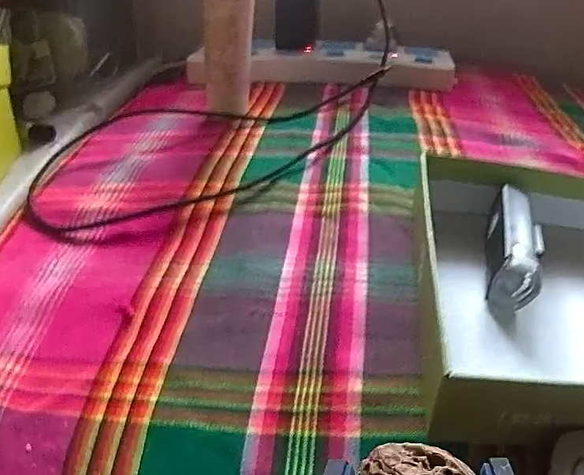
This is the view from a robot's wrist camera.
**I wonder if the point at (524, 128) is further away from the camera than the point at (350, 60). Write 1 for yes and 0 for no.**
0

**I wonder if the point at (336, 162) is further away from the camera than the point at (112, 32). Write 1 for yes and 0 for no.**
0

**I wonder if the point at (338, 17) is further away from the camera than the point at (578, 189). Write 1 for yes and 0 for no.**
1

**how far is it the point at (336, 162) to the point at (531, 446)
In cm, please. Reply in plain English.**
The vector from the point at (336, 162) to the point at (531, 446) has a length of 21 cm.

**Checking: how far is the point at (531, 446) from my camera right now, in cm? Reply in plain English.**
In this image, the depth of the point at (531, 446) is roughly 14 cm.

